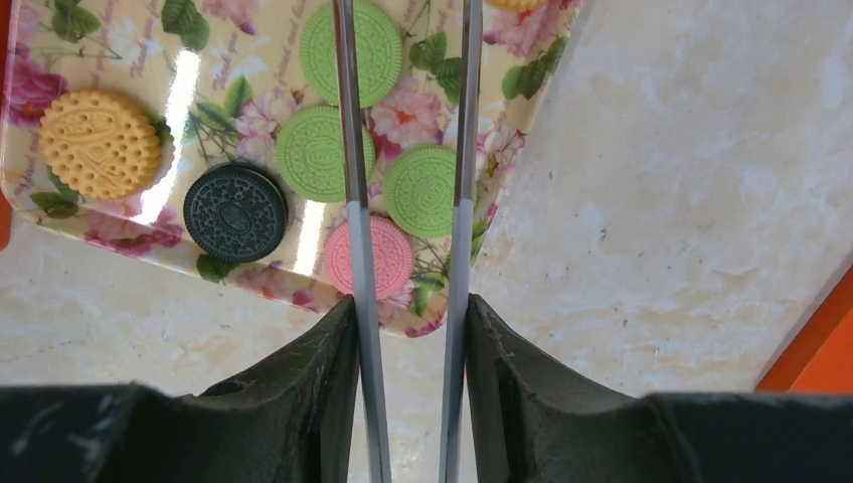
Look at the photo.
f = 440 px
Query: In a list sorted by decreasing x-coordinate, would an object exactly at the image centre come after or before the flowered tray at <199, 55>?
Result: before
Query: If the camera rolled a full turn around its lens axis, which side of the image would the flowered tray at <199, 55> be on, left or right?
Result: left
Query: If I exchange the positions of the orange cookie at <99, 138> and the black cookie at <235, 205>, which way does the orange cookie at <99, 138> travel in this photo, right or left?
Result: right
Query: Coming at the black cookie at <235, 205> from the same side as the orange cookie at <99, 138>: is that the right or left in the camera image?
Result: left
